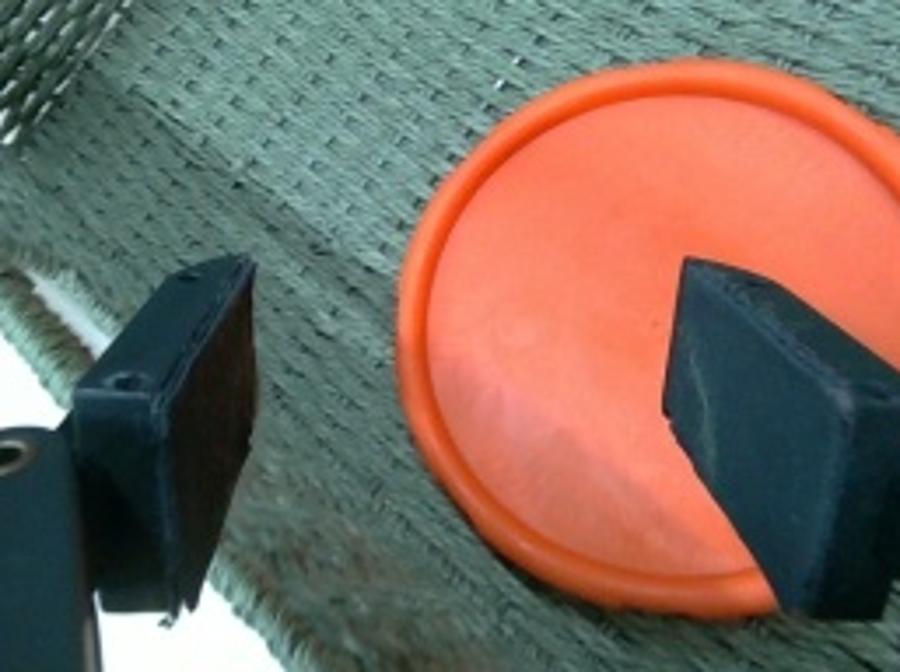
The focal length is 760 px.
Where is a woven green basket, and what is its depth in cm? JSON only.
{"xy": [180, 68], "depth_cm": 33.7}
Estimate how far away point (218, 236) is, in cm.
30.0
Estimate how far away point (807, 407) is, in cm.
7.3
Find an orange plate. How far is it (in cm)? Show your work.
Location: (702, 155)
Edge pixels: (469, 514), (898, 138)
Span in pixels = √((898 - 469)² + (514 - 138)²) = 570 px
Actual span ≈ 14.8 cm
Distance from the camera = focal length × actual span / span in pixels = 760 × 14.8 / 570 = 19.7 cm
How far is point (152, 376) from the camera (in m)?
0.07
